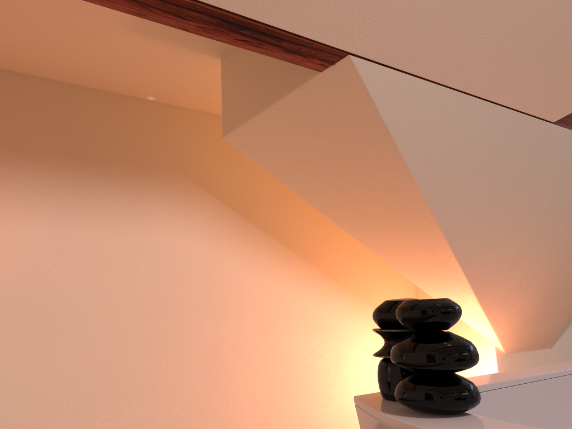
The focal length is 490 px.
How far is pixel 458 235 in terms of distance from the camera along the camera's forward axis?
2070mm

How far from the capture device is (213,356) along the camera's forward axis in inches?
96.7

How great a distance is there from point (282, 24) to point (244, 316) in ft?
5.37

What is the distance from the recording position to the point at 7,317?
199 cm

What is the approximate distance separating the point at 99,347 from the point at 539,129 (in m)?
2.06

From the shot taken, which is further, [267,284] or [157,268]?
[267,284]

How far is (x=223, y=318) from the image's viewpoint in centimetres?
251

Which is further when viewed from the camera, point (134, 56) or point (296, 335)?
point (296, 335)

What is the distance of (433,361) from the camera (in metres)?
0.85

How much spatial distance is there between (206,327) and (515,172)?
5.17 feet

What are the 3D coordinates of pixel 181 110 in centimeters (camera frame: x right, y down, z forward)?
(-55, -65, 260)

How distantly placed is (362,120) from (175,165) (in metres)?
1.20

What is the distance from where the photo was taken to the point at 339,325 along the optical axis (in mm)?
2924

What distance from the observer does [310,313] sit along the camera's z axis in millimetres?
2818

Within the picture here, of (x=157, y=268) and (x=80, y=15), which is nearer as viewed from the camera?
(x=80, y=15)

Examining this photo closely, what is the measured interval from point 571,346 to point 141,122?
3029mm

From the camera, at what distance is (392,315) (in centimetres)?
101

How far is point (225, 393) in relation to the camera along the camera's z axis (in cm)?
247

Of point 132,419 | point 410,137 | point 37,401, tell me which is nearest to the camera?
point 410,137

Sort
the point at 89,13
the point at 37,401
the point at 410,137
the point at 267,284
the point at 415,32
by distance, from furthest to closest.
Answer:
the point at 267,284 > the point at 37,401 > the point at 89,13 > the point at 410,137 > the point at 415,32

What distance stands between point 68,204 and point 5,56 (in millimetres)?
655

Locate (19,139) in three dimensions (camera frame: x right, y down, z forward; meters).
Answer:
(-1.14, -0.41, 2.13)

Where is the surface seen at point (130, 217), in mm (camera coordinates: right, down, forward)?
(-733, -79, 2331)
